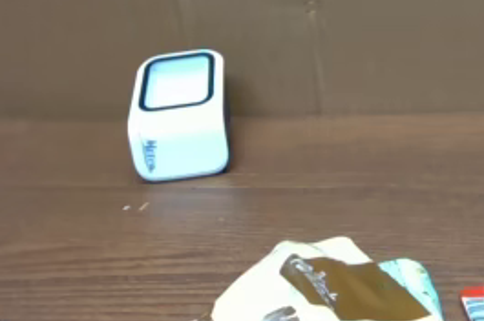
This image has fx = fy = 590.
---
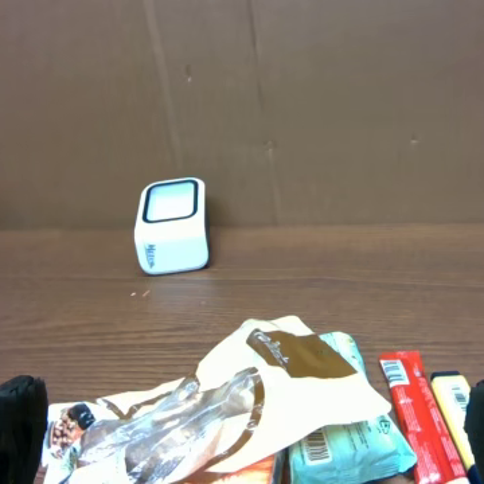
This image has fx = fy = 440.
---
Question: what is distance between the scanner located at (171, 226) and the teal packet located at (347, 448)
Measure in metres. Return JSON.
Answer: {"estimate_m": 0.356}

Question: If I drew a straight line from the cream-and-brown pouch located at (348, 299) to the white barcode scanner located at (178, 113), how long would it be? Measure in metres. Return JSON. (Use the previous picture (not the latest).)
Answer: {"estimate_m": 0.303}

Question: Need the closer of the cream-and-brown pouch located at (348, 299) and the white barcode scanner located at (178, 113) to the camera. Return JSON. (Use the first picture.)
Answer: {"estimate": "cream-and-brown pouch"}

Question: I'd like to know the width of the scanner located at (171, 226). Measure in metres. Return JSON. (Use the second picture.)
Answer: {"estimate_m": 0.089}

